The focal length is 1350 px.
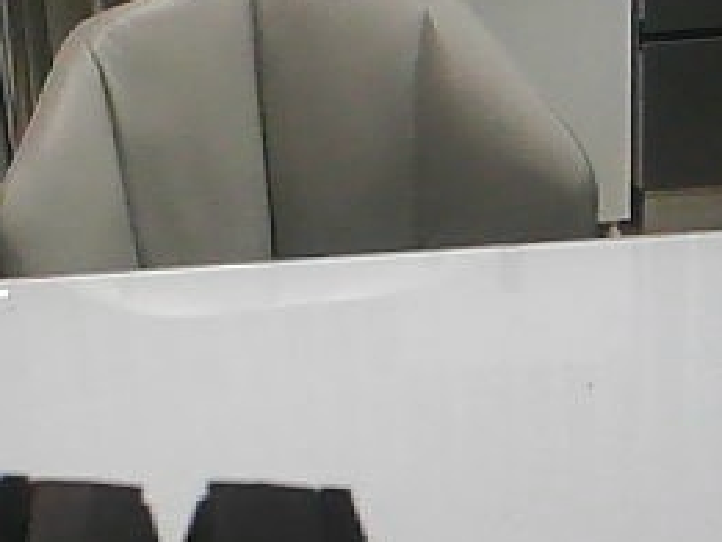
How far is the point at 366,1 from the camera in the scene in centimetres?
117.5

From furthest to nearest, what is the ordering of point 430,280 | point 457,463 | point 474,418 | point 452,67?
point 452,67 > point 430,280 > point 474,418 > point 457,463

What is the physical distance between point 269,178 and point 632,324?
1.584 ft

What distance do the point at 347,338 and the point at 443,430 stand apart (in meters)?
0.14

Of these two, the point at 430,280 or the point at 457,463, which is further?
the point at 430,280

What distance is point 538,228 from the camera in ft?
3.60

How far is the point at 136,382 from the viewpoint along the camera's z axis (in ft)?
2.37

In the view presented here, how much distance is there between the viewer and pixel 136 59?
113.6 centimetres

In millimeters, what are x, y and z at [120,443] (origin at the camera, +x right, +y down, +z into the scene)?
(-116, 84, 651)

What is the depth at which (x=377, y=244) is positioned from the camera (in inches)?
45.72

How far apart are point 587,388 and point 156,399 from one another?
0.712 feet

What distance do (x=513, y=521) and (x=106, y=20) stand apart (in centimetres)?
73.4

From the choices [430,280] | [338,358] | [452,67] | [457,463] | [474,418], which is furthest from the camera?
[452,67]

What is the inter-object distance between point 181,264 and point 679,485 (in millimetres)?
636

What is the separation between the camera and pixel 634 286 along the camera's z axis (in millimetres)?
830

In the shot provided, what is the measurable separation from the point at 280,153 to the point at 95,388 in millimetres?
490

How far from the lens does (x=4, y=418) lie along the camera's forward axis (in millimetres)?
686

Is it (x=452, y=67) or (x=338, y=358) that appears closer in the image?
(x=338, y=358)

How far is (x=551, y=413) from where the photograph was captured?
662 millimetres

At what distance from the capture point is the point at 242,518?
0.346 ft

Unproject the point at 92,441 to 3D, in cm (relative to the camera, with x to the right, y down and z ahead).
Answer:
(-13.1, 8.4, 65.6)

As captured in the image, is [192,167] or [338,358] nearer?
[338,358]

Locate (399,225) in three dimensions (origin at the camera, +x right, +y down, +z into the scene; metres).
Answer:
(0.032, -0.038, 1.155)
